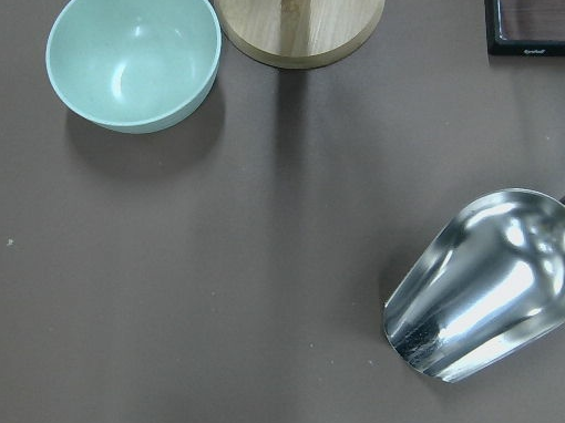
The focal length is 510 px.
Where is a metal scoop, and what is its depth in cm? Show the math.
Location: (509, 269)
Opposite edges: (477, 199), (550, 330)
Span in the image = sqrt((550 - 477)^2 + (330 - 199)^2) = 150 px
True span: about 9.7 cm
Distance = focal length * true span / span in the image = 510 * 9.7 / 150 = 33.0 cm
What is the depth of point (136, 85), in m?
0.434
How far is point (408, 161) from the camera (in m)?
0.409
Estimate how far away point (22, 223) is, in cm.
41.5
